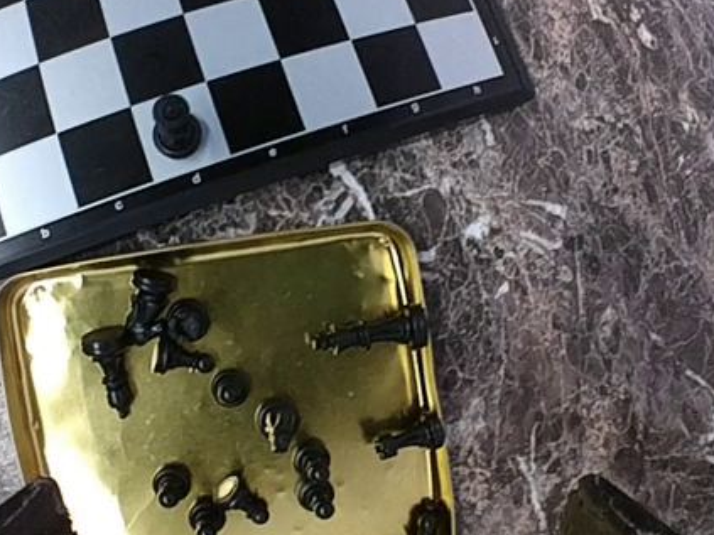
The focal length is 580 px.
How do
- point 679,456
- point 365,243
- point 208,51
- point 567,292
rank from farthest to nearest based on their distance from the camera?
point 679,456
point 567,292
point 365,243
point 208,51

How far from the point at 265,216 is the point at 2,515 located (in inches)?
6.88

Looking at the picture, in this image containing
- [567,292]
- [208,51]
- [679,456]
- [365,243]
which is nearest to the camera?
[208,51]

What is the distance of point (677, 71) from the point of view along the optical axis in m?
0.30

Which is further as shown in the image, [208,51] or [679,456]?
[679,456]

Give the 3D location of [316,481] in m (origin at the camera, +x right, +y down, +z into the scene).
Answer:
(-0.016, 0.090, 0.232)

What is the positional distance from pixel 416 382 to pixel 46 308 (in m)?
0.16

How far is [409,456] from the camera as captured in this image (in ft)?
0.82

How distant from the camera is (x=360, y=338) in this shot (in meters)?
0.23

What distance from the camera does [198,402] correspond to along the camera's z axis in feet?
0.75

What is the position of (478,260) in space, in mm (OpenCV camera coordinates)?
(55, -3, 261)

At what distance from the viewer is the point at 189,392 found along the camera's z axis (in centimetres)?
22.7

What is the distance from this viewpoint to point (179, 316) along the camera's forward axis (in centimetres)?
22.0

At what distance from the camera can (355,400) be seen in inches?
9.63

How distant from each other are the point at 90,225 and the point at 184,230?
40mm

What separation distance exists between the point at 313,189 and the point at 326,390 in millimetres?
85

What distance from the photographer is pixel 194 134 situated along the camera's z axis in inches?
8.14

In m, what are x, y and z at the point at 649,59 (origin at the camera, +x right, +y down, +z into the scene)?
(0.170, -0.116, 0.290)

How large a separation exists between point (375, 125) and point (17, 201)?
0.15m

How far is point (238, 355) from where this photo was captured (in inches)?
9.15

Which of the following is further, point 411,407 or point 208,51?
point 411,407

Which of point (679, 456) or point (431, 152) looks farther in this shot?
point (679, 456)

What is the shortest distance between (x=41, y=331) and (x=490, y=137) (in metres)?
0.22
